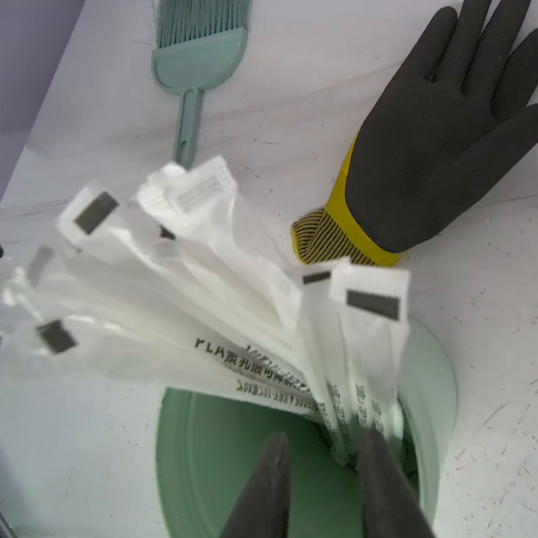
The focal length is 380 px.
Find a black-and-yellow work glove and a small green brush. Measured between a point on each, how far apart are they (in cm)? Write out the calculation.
Black-and-yellow work glove: pixel (448, 130), depth ~ 26.3 cm
Small green brush: pixel (202, 16), depth ~ 39.6 cm
Difference in the image plane ~ 25.9 cm
Depth difference = 39.6 - 26.3 = 13.3 cm
Total distance = sqrt(difference in the image plane**2 + depth difference**2) = sqrt(25.9**2 + 13.3**2) = 29.1 cm
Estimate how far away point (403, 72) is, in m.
0.286
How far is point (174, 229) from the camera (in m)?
0.091
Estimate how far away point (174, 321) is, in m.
0.109
